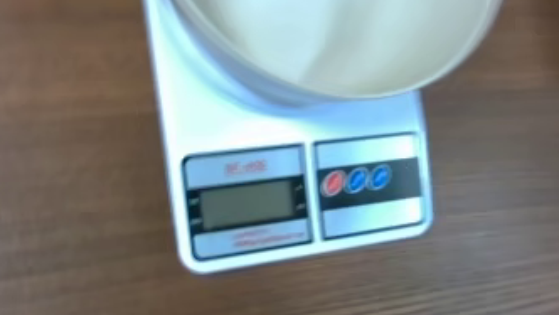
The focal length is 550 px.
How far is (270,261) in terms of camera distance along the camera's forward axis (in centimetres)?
29.4

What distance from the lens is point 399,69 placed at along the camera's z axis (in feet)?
0.89

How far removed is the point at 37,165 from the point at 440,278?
0.24 meters

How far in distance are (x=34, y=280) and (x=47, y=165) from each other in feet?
0.19

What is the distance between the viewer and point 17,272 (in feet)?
0.88

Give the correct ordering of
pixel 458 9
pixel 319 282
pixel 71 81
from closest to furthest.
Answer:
1. pixel 458 9
2. pixel 71 81
3. pixel 319 282

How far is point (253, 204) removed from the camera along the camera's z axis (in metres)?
0.29

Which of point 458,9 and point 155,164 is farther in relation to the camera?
point 155,164

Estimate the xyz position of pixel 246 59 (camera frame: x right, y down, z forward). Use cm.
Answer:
(-1.3, -3.7, 21.1)

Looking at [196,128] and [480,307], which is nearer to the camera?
[196,128]

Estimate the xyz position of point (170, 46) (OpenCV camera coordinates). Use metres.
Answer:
(-0.057, -0.057, 0.288)

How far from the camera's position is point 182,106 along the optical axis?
0.932 feet

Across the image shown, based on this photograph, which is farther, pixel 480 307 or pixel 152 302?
pixel 480 307

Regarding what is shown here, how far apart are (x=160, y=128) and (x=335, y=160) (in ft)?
0.32

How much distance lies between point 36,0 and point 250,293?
19.5 centimetres

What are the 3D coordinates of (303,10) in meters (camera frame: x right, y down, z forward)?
(0.013, -0.078, 0.300)

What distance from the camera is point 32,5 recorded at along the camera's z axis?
0.957 ft

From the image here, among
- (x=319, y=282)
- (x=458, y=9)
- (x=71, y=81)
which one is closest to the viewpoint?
(x=458, y=9)

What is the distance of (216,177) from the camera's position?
28.5 centimetres

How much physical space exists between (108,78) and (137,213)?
0.07m

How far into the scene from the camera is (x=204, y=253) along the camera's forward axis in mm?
281

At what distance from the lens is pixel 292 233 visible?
298mm
